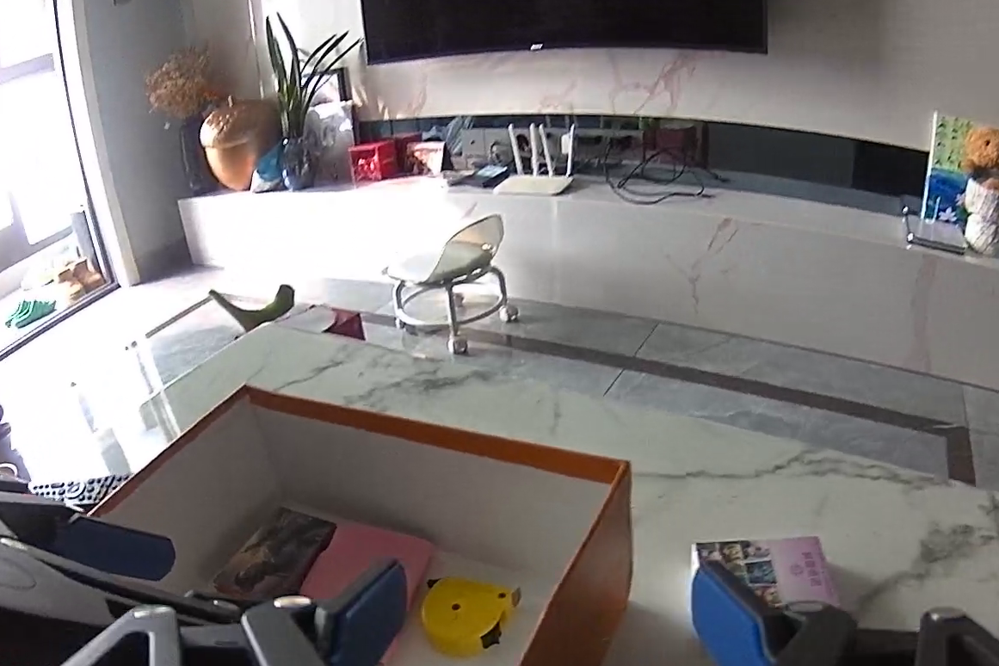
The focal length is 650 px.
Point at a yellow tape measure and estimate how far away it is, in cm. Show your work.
Position in the image: (464, 614)
Endpoints: (420, 608), (505, 627)
Size in pixels = √((505 − 420)² + (627 − 608)²) = 87 px
Physical size ≈ 5.3 cm
Depth = focal length × physical size ÷ size in pixels = 650 × 5.3 ÷ 87 = 39.6 cm
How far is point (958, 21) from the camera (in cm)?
106.7
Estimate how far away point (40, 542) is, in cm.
14.6
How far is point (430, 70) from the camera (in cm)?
175.7
